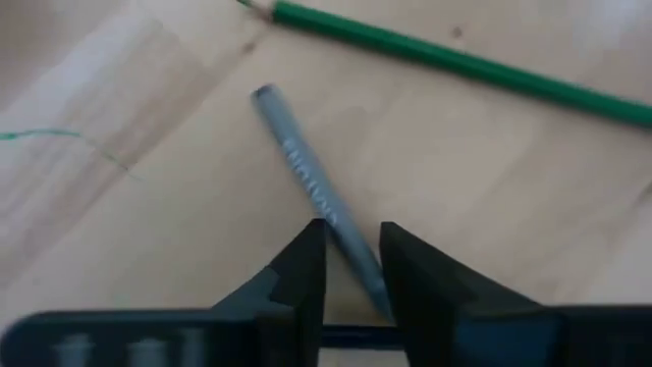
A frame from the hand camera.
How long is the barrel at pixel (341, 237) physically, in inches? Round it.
Around 3 inches.
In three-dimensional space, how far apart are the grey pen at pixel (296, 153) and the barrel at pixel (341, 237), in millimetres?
Around 28 millimetres.
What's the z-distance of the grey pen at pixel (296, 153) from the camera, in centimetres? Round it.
Around 10 centimetres.
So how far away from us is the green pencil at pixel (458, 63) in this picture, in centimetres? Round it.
Around 10 centimetres.
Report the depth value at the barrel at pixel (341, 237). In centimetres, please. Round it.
Around 10 centimetres.
